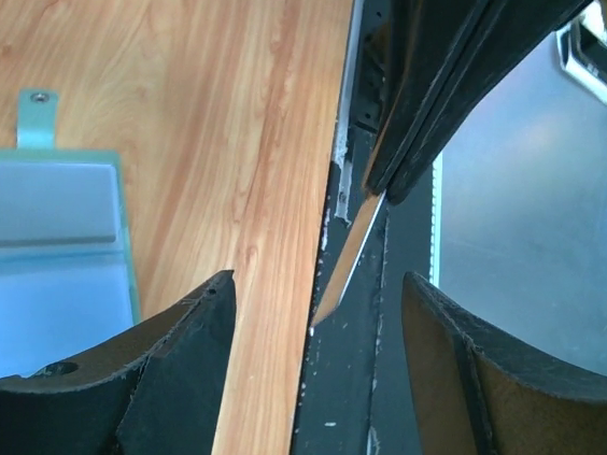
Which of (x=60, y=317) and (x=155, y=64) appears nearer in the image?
(x=60, y=317)

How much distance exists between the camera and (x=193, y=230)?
13.83 inches

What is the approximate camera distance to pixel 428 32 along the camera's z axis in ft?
0.387

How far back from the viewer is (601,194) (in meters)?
0.642

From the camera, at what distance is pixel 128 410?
67 millimetres

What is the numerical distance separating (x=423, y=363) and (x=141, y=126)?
30.6cm

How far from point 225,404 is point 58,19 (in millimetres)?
308

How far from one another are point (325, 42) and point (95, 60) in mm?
226

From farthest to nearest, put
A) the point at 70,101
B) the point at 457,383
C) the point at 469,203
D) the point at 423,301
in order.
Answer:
the point at 469,203 > the point at 70,101 > the point at 423,301 > the point at 457,383

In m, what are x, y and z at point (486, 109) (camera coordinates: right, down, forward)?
(0.228, -0.147, 0.568)

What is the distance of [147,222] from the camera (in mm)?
338

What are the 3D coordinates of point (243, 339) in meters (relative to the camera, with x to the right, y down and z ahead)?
(-0.044, 0.082, 0.344)

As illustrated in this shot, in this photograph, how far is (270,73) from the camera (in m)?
0.430

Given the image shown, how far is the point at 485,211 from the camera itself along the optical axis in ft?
1.676

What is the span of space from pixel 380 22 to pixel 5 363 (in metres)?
0.465

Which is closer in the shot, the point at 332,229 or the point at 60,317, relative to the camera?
the point at 60,317

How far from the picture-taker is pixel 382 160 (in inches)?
5.54

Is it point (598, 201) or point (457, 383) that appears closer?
point (457, 383)

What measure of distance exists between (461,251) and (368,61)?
21.9 centimetres

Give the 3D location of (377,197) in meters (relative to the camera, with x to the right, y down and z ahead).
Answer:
(0.024, -0.010, 0.151)

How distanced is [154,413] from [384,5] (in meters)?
0.541

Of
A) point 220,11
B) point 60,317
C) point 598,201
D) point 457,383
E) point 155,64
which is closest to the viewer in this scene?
point 457,383

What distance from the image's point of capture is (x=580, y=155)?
0.648m
